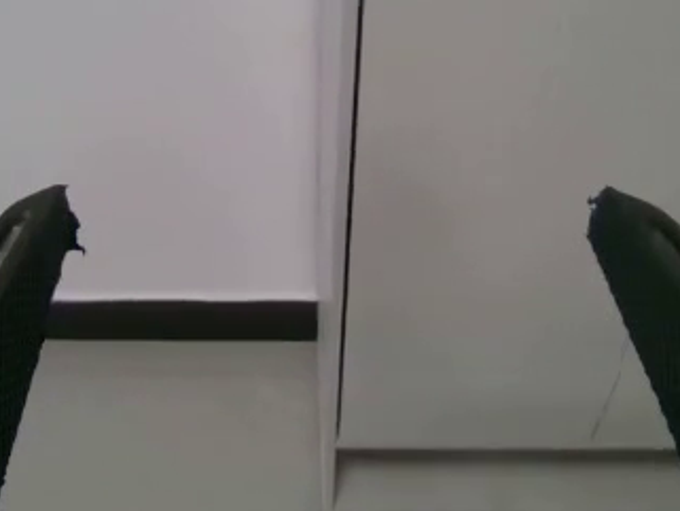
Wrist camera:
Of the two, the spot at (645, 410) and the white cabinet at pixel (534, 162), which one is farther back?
spot at (645, 410)
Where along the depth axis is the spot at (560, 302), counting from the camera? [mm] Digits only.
500
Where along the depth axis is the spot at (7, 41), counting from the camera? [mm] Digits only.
577
